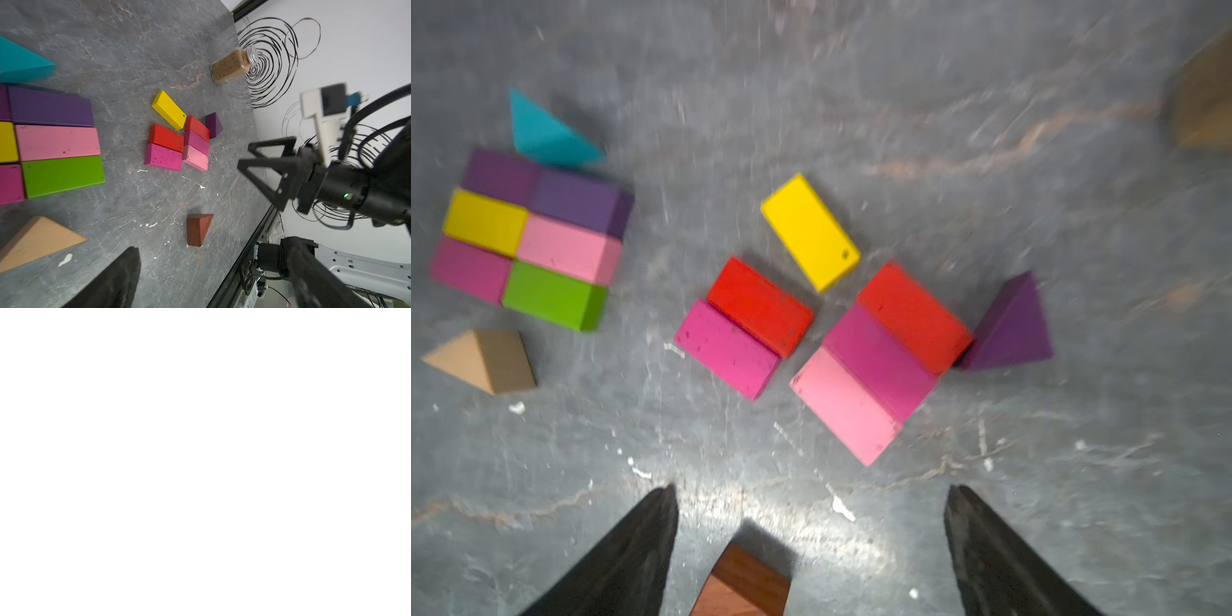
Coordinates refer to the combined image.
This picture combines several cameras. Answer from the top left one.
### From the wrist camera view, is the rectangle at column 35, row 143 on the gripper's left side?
yes

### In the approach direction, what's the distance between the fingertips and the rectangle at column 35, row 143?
7.5 cm

